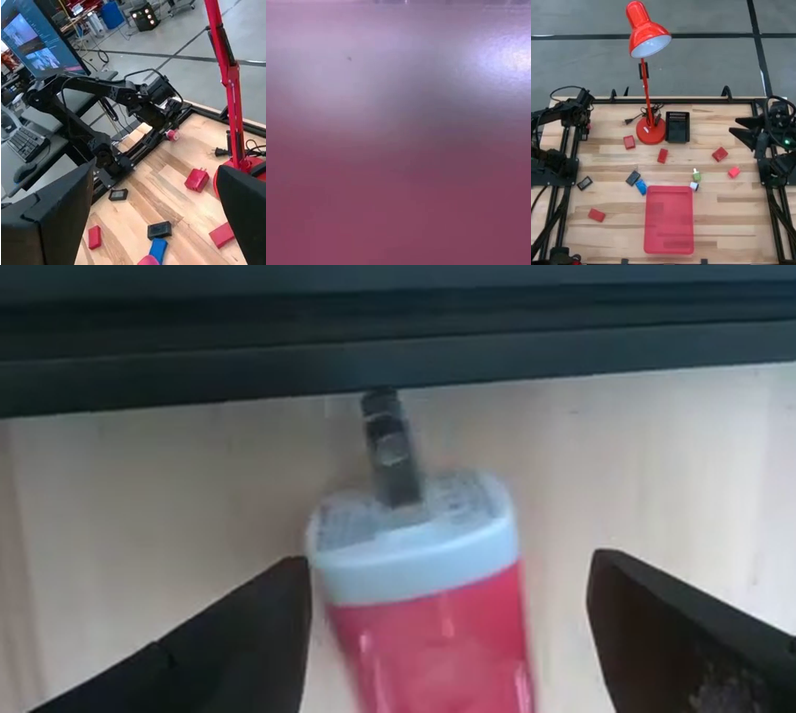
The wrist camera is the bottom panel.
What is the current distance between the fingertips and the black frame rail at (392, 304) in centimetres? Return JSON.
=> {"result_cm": 4.5}
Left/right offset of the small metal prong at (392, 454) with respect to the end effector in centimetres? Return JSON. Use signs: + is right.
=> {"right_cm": -1.1}
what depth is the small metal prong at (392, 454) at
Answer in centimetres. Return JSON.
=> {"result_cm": 10.0}
